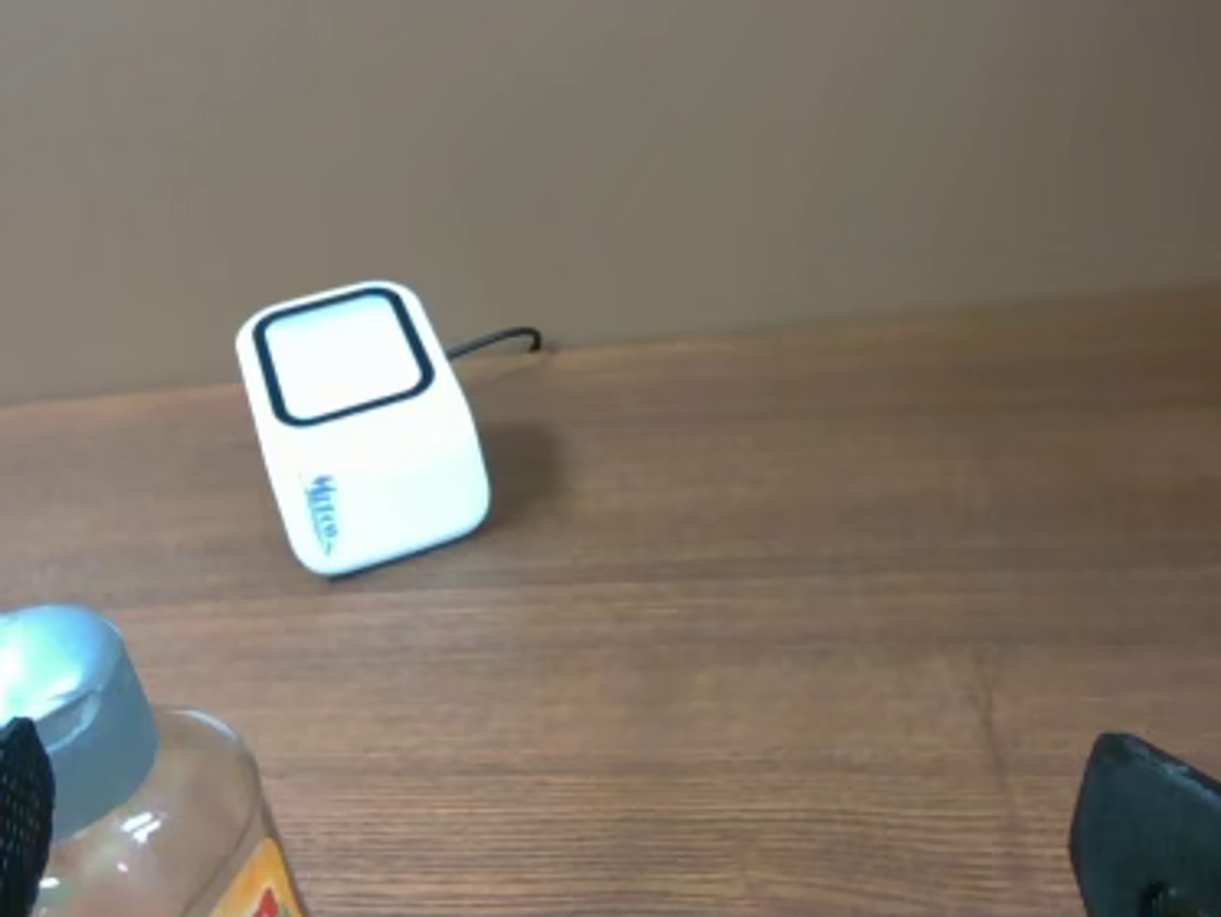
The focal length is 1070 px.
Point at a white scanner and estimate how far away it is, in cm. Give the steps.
Location: (364, 427)
Edge pixels: (262, 453), (463, 395)
Span in pixels = √((463 − 262)² + (453 − 395)²) = 209 px
True span ≈ 8.9 cm
Distance from the camera = focal length × true span ÷ span in pixels = 1070 × 8.9 ÷ 209 = 45.6 cm
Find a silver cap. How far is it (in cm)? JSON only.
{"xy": [37, 663], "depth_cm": 16.0}
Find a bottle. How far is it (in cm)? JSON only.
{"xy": [168, 905], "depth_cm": 16.9}
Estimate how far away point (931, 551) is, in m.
0.411
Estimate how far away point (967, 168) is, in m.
0.561
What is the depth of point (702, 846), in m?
0.307
